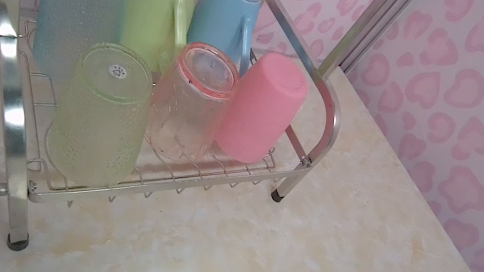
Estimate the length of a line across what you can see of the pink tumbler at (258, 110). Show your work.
Actual size ≈ 12.0 cm
Opposite edges: (229, 155), (292, 60)
Apparent size = √((292 − 229)² + (155 − 60)²) = 114 px
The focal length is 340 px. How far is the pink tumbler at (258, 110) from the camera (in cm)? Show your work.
Distance from the camera = focal length × actual size / apparent size = 340 × 12.0 / 114 = 35.8 cm
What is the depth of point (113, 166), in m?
0.287
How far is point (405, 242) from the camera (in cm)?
57.7
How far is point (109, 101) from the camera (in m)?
0.239
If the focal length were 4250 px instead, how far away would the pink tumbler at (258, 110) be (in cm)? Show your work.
Distance from the camera = focal length × actual size / apparent size = 4250 × 12.0 / 114 = 447.4 cm
